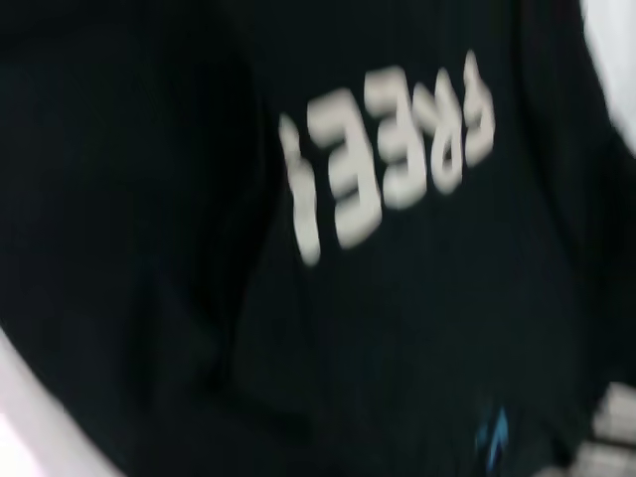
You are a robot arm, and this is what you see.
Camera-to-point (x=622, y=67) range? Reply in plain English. 49.8 cm.
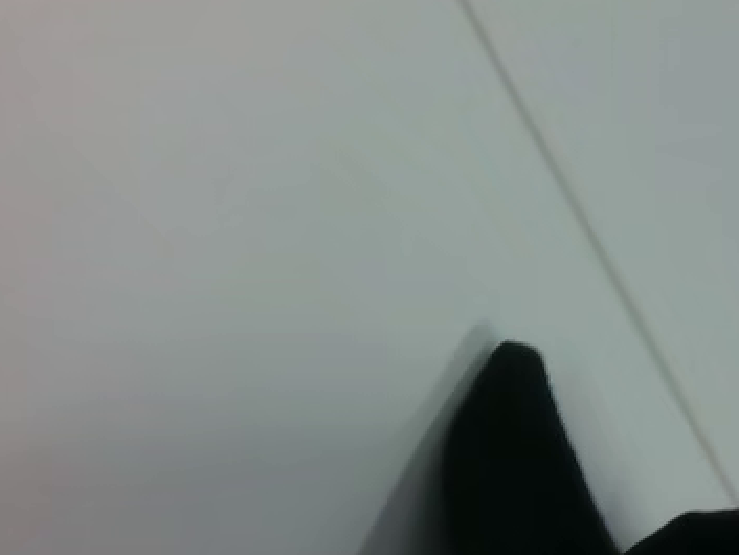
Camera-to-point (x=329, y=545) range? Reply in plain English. 24.3 cm.
